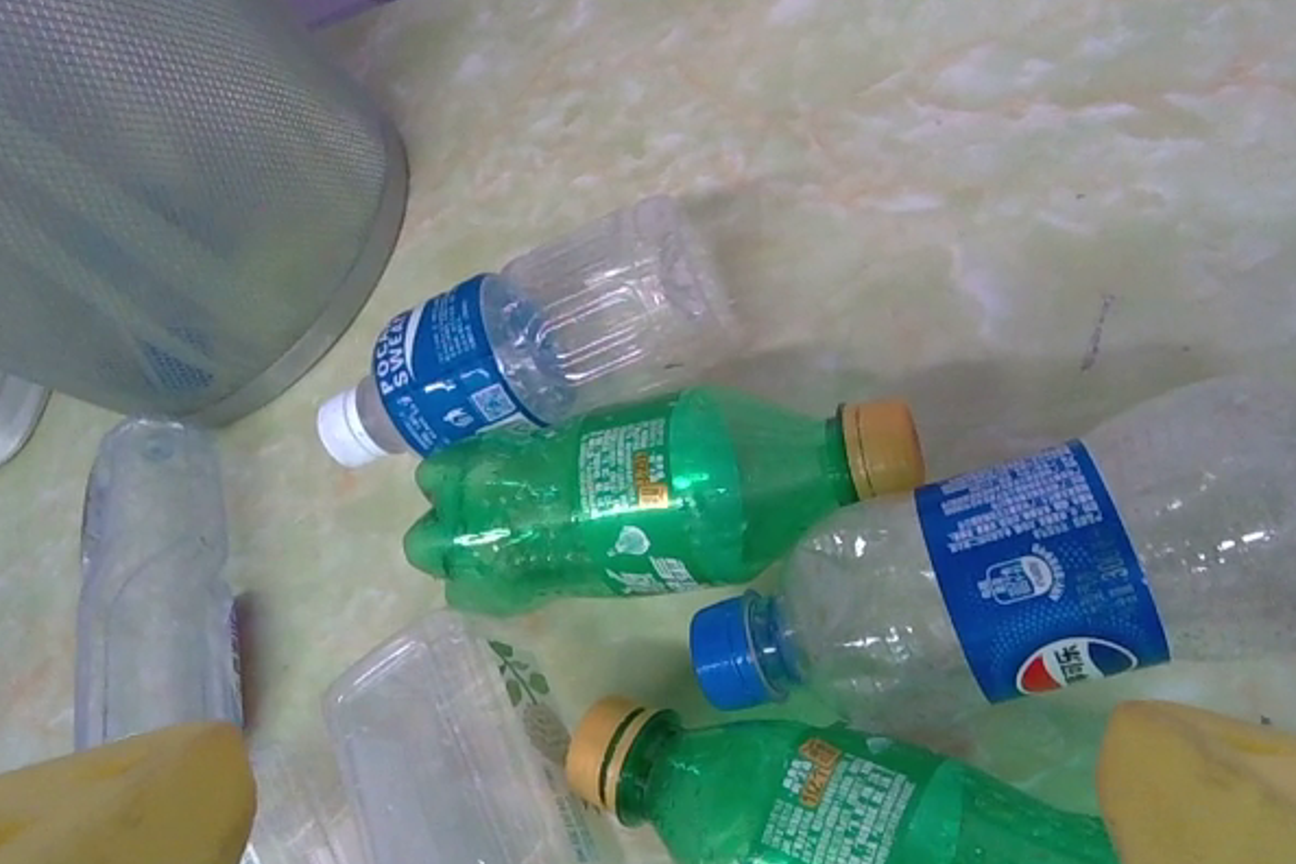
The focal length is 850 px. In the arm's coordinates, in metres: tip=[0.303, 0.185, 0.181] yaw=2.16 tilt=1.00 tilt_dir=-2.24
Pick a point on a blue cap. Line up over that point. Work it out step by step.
Blue cap: pixel (721, 640)
Spot straight below the gripper: (895, 810)
Gap right in the image ~ -0.044 m
Gap up in the image ~ 0.046 m
Image right, in the arm's axes = (cos(yaw), sin(yaw)) = (cos(2.16), sin(2.16)) = (-0.556, 0.831)
Image up, in the arm's axes = (-sin(yaw), cos(yaw)) = (-0.831, -0.556)
Move = gap right * image right + gap up * image up = -0.044 * (-0.556, 0.831) + 0.046 * (-0.831, -0.556) = (-0.014, -0.062) m
New position = tip + move = (0.303, 0.185) + (-0.014, -0.062) = (0.289, 0.123) m
Distance to move = sqrt((-0.014)**2 + (-0.062)**2) = 0.064 m
Lined up before moving (within 0.02 m)? 0.064 >= 0.02, so no
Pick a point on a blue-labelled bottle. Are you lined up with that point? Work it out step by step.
Blue-labelled bottle: pixel (614, 313)
Spot straight below the gripper: (895, 810)
Gap right in the image ~ -0.069 m
Gap up in the image ~ 0.152 m
Image right, in the arm's axes = (cos(yaw), sin(yaw)) = (cos(2.16), sin(2.16)) = (-0.556, 0.831)
Image up, in the arm's axes = (-sin(yaw), cos(yaw)) = (-0.831, -0.556)
Move = gap right * image right + gap up * image up = -0.069 * (-0.556, 0.831) + 0.152 * (-0.831, -0.556) = (-0.088, -0.142) m
New position = tip + move = (0.303, 0.185) + (-0.088, -0.142) = (0.215, 0.043) m
Distance to move = sqrt((-0.088)**2 + (-0.142)**2) = 0.167 m
Lined up (within 0.02 m)? 0.167 >= 0.02, so no
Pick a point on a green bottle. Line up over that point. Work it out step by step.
Green bottle: pixel (677, 492)
Spot straight below the gripper: (895, 810)
Gap right in the image ~ -0.047 m
Gap up in the image ~ 0.083 m
Image right, in the arm's axes = (cos(yaw), sin(yaw)) = (cos(2.16), sin(2.16)) = (-0.556, 0.831)
Image up, in the arm's axes = (-sin(yaw), cos(yaw)) = (-0.831, -0.556)
Move = gap right * image right + gap up * image up = -0.047 * (-0.556, 0.831) + 0.083 * (-0.831, -0.556) = (-0.043, -0.085) m
New position = tip + move = (0.303, 0.185) + (-0.043, -0.085) = (0.260, 0.100) m
Distance to move = sqrt((-0.043)**2 + (-0.085)**2) = 0.095 m
Lined up before moving (within 0.02 m)? 0.095 >= 0.02, so no
